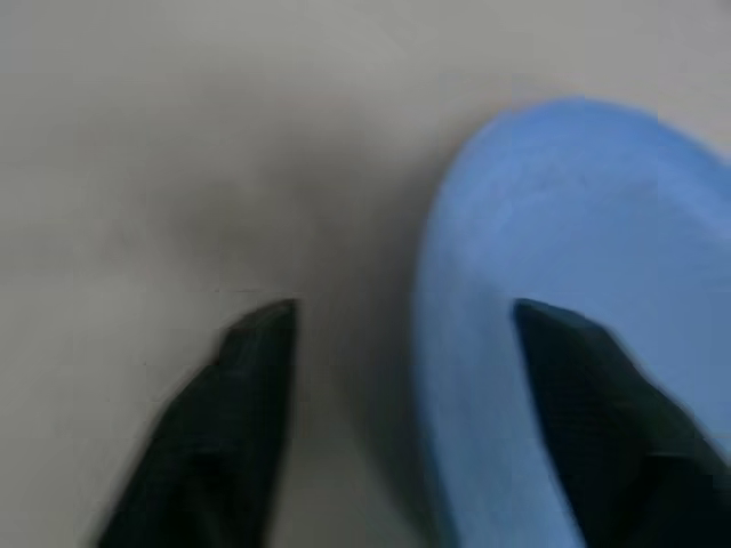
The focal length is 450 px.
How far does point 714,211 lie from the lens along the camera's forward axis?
17.2 centimetres

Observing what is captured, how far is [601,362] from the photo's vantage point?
73mm

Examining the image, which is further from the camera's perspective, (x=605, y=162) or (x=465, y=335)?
(x=605, y=162)

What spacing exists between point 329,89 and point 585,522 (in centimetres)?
12.7

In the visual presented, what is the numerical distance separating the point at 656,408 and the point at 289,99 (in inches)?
4.64

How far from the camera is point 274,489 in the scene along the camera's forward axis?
7.7 centimetres

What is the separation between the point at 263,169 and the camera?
0.403 ft

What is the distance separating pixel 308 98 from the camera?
5.33 inches

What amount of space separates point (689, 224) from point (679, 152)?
29 millimetres

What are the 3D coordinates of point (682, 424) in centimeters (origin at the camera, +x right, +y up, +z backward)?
(4.6, -2.2, -6.5)

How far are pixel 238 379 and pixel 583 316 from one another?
0.065 meters

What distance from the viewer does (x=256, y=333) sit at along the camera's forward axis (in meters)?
0.079

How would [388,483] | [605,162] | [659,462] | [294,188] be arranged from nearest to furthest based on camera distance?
1. [659,462]
2. [388,483]
3. [294,188]
4. [605,162]

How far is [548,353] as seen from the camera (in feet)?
0.286

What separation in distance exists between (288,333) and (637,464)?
0.064 metres

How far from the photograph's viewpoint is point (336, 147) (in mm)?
132

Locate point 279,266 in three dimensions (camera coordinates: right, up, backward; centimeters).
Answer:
(-2.2, 0.2, -11.5)

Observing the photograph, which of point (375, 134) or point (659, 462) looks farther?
point (375, 134)

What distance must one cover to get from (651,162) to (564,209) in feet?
0.150

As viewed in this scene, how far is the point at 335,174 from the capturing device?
0.129 meters

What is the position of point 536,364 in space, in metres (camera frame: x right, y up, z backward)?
(0.035, -0.019, -0.093)

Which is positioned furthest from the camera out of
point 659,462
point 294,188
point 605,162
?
point 605,162

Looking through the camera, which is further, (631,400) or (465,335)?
(465,335)
